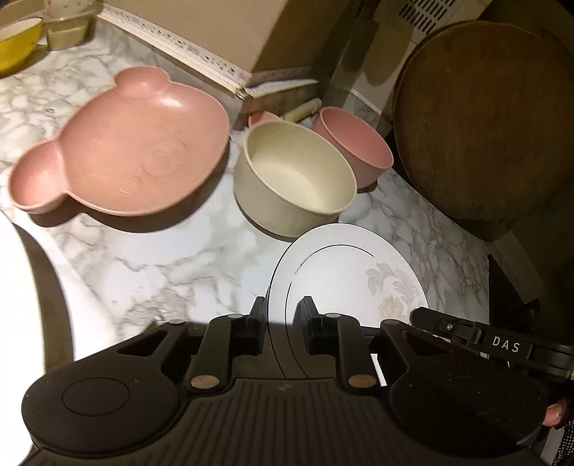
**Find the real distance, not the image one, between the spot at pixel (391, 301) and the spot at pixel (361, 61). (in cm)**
37

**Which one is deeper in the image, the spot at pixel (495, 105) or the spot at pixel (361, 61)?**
spot at pixel (361, 61)

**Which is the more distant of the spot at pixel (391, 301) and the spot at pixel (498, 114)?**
spot at pixel (498, 114)

